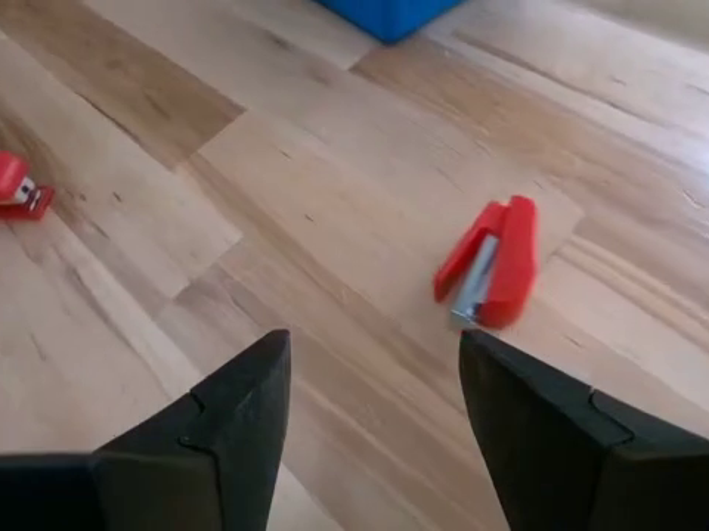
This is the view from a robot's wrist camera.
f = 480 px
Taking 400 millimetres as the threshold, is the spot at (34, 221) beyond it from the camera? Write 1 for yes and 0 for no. 0
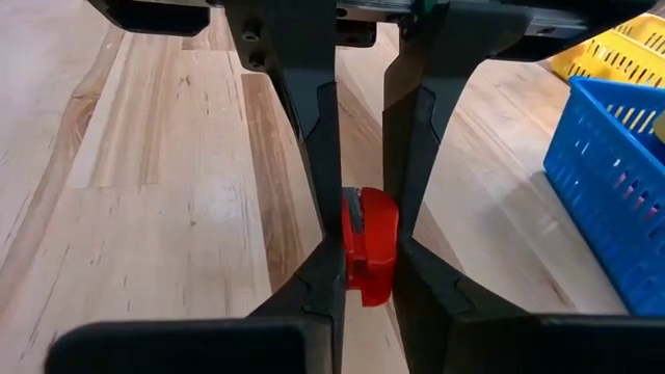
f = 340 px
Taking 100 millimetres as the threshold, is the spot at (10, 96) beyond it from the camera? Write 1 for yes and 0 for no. 1
